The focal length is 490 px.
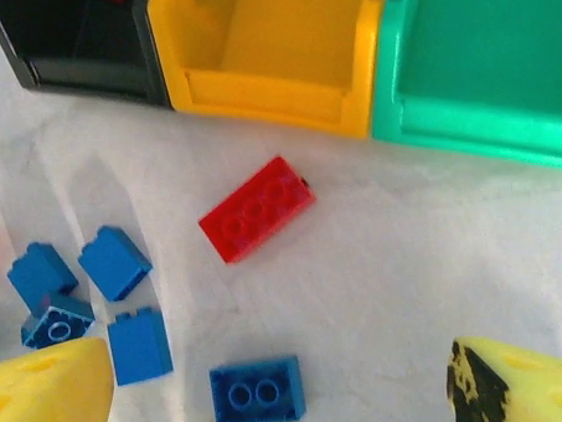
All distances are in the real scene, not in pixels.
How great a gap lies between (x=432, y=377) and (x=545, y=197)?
11.5 centimetres

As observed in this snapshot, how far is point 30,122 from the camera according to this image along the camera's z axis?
361mm

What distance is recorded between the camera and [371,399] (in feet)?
0.916

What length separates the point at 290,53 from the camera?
30.7 centimetres

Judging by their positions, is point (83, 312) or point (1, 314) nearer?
point (83, 312)

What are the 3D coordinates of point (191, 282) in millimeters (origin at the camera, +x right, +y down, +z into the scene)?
(-57, 45, 314)

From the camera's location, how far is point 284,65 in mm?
307

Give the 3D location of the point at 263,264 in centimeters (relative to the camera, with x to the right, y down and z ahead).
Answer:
(-1.1, 3.3, 30.3)

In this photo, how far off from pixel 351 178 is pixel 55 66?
20.5 cm

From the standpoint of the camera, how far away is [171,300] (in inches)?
12.45

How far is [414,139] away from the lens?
253 mm

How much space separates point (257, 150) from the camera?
1.021ft

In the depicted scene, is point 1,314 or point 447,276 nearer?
point 447,276

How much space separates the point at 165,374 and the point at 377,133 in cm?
19.1

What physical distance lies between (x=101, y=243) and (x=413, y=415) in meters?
0.214

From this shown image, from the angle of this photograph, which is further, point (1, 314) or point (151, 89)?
point (1, 314)

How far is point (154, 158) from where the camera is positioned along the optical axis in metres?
0.330

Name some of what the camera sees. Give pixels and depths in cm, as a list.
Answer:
- black bin (66, 72): 31.2 cm
- long red brick (257, 207): 28.6 cm
